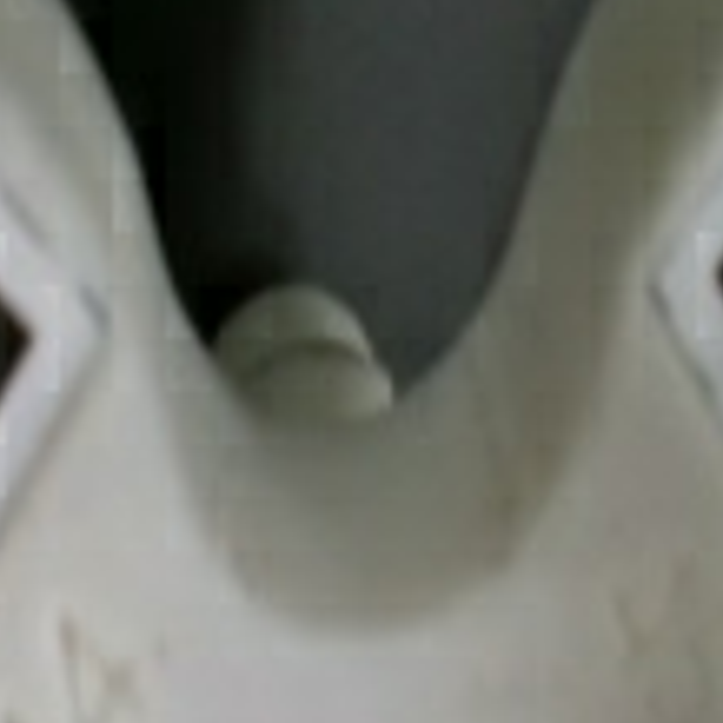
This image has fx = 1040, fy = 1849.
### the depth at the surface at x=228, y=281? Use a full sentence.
The surface at x=228, y=281 is at a depth of 0.101 metres.

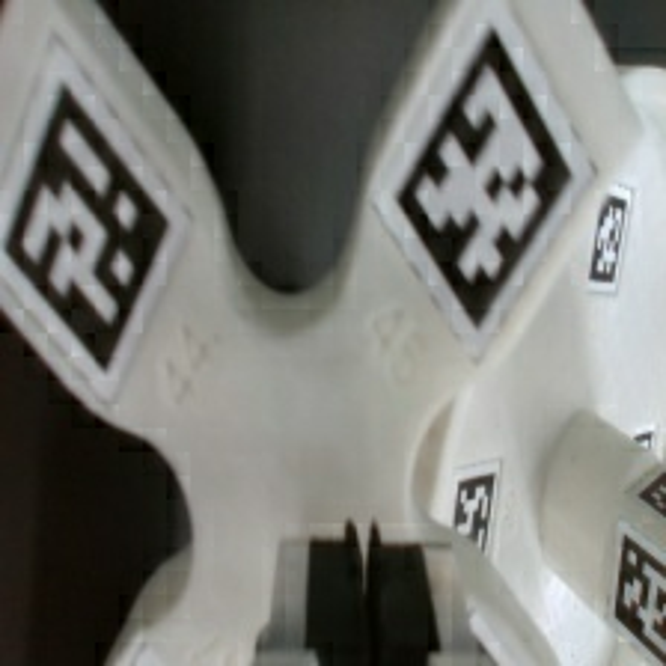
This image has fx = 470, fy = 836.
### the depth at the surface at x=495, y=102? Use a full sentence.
The surface at x=495, y=102 is at a depth of 0.062 metres.

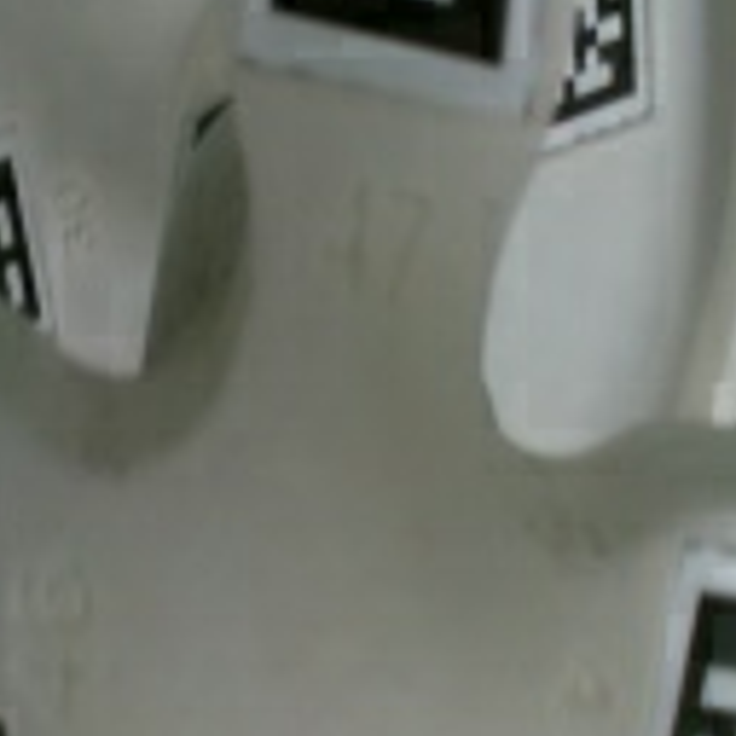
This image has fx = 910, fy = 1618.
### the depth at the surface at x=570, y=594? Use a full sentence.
The surface at x=570, y=594 is at a depth of 0.090 metres.

